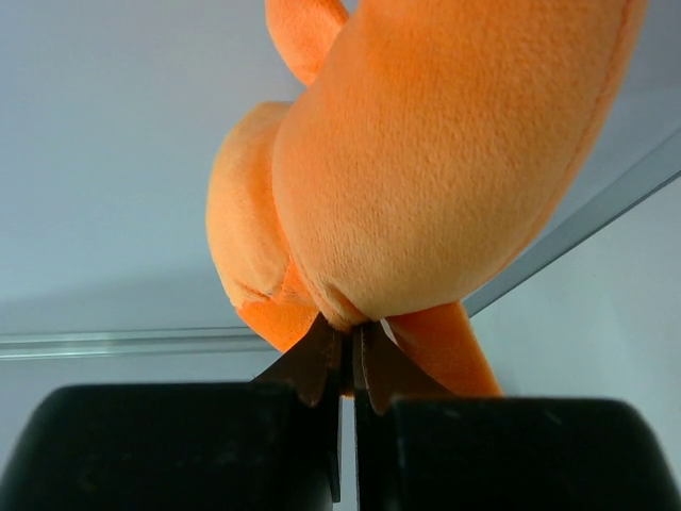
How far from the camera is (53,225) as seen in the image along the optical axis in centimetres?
29.3

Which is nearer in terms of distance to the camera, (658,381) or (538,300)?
(658,381)

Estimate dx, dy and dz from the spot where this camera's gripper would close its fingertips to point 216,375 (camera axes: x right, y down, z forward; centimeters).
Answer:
(-18.2, 14.7, 42.9)

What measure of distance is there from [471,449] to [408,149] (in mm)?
66

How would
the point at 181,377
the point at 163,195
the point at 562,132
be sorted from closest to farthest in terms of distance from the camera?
the point at 562,132
the point at 163,195
the point at 181,377

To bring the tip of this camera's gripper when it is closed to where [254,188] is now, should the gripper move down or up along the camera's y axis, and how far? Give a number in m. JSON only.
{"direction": "up", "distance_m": 0.039}

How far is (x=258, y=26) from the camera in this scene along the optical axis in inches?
6.34

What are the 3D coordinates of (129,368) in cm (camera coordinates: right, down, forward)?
(-29.9, 15.5, 56.8)

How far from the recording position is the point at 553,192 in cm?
9.0

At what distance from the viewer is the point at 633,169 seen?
0.793ft

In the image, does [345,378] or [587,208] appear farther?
[587,208]

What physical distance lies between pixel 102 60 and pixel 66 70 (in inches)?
0.71

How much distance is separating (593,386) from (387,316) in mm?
238

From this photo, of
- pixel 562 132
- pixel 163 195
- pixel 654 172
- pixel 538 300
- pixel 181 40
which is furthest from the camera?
pixel 538 300

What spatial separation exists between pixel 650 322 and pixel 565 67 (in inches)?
8.62

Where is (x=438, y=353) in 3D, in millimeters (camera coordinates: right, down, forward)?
(25, 27, 113)

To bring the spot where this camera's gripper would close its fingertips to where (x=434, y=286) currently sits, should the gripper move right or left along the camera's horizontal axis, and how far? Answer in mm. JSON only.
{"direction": "right", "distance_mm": 21}

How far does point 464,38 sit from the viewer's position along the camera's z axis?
77 mm

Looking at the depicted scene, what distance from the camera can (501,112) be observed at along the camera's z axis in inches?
3.10

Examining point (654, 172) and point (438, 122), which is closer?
point (438, 122)

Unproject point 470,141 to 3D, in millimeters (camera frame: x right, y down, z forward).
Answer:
(25, -23, 82)

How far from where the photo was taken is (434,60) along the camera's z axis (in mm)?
80

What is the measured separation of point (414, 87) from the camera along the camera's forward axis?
0.269 feet

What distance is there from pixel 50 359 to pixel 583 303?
64.4 centimetres

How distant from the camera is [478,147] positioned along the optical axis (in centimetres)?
8.2

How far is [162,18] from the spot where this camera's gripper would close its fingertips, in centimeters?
13.0

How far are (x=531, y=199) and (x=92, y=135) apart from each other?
0.708 feet
